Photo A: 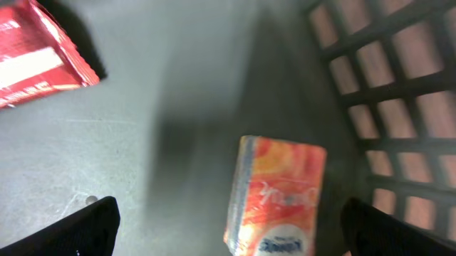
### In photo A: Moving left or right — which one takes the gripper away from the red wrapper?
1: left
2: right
2

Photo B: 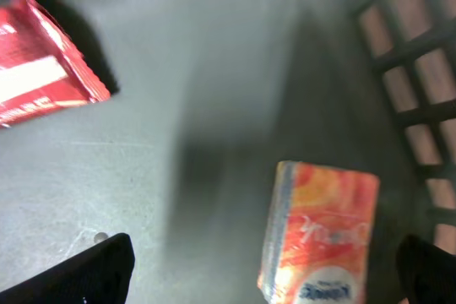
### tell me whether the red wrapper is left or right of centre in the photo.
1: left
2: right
1

